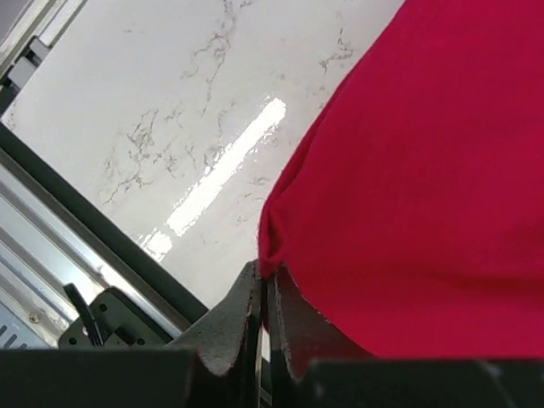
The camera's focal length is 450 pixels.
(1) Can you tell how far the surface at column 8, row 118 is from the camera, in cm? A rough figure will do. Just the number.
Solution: 34
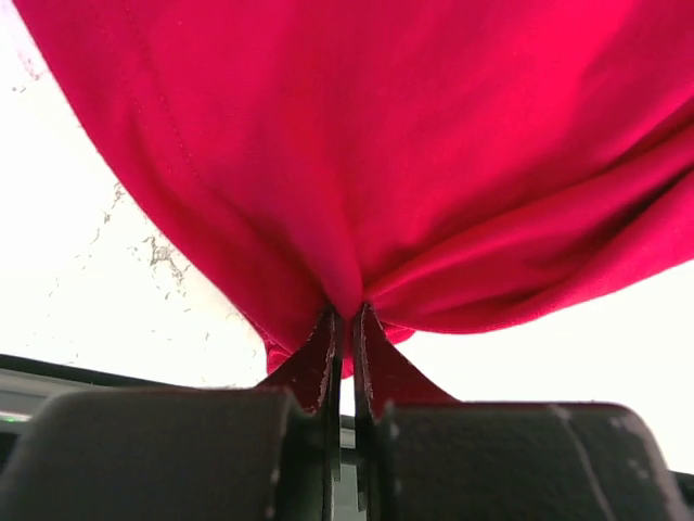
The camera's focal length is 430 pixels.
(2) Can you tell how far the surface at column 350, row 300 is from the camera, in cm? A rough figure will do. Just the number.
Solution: 14
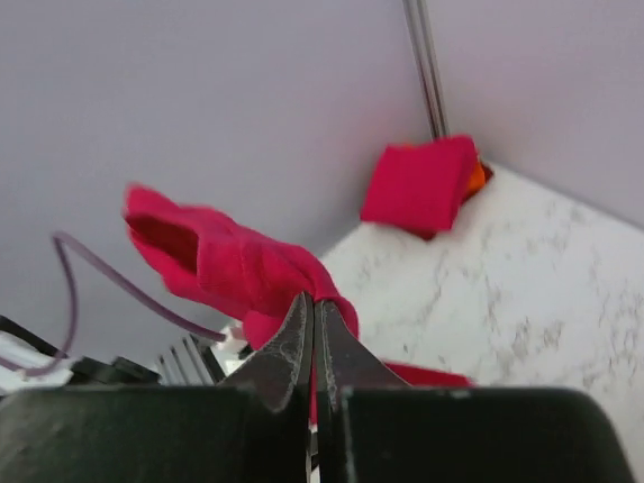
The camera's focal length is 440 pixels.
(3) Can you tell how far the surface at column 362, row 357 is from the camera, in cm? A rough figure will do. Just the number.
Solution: 9
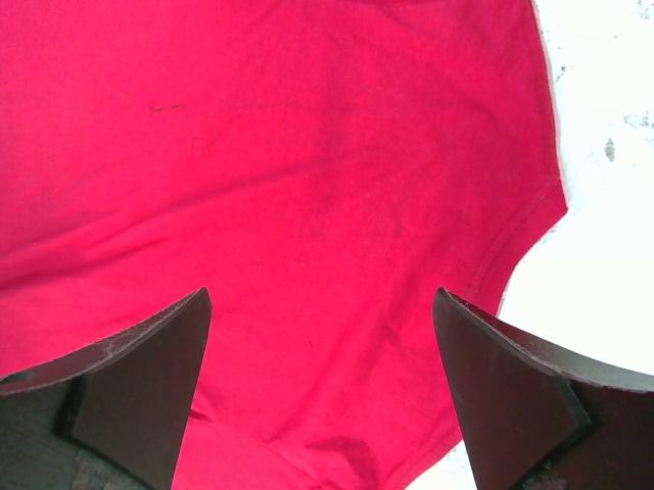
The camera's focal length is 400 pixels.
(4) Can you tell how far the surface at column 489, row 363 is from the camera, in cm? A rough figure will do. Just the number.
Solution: 10
